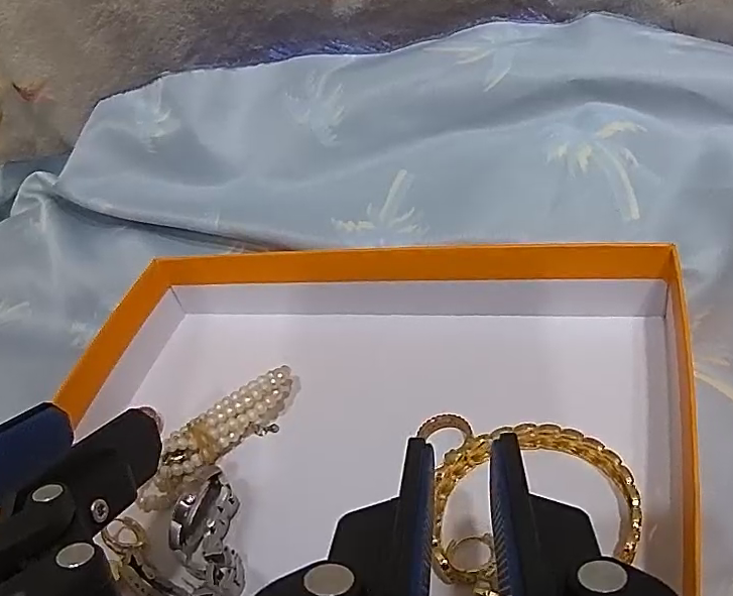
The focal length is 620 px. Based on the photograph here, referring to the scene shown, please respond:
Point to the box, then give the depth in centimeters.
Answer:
(689,394), 14.2 centimeters

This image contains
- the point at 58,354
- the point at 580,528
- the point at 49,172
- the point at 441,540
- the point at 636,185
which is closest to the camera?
the point at 580,528

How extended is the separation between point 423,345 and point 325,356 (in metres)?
0.04

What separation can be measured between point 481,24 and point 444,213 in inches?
4.00

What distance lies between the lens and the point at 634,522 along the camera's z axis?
14.5 centimetres

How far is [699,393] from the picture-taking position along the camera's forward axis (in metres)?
0.17

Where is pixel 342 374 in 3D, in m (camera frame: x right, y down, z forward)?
(-0.009, 0.027, 0.222)

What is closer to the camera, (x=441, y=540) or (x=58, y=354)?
(x=441, y=540)

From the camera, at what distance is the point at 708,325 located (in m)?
0.18

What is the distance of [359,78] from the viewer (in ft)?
0.92

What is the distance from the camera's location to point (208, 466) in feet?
0.64

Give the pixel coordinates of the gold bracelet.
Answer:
(594,452)

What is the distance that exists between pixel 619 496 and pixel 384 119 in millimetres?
187

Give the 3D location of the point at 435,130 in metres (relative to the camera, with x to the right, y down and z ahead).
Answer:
(0.028, -0.072, 0.262)

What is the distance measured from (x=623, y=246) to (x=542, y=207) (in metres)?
0.05

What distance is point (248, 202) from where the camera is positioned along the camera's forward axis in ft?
0.95

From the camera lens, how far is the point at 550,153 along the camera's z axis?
0.770 feet

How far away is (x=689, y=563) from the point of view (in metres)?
0.11

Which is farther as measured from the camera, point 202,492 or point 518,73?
point 518,73
